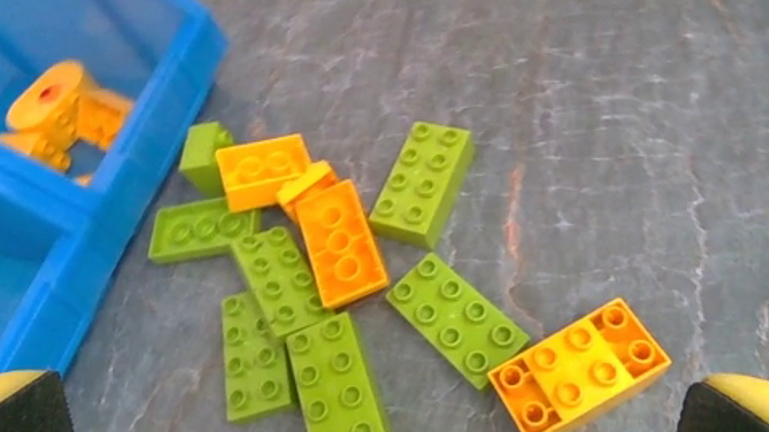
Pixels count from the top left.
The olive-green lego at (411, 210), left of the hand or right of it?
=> right
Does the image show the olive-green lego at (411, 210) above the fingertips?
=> yes
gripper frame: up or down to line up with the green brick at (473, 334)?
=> down
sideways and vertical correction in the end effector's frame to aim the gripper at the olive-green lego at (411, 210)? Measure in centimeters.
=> 1.8 cm to the right / 8.3 cm down
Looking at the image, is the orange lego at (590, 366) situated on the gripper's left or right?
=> right
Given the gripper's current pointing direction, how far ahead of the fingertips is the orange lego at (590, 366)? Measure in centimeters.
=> 12.2 cm
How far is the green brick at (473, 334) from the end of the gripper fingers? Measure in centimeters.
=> 19.6 cm
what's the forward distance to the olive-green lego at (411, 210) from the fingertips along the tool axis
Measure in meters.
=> 0.203 m
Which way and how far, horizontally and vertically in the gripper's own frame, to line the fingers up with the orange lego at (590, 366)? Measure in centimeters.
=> 8.6 cm to the right / 10.7 cm down
